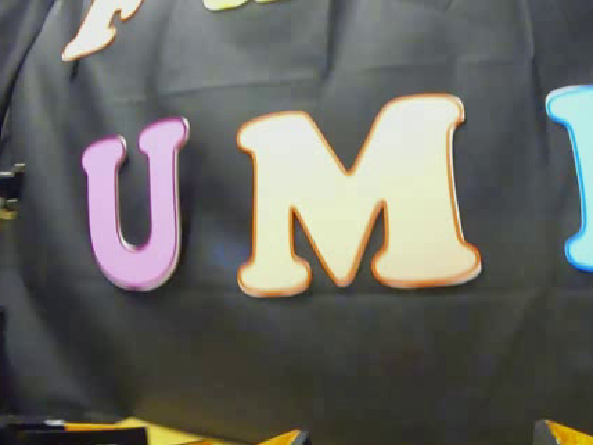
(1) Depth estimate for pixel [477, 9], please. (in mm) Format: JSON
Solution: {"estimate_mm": 612}
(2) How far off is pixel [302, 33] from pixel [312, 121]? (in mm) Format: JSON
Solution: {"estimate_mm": 208}
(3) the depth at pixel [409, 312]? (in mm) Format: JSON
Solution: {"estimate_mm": 579}
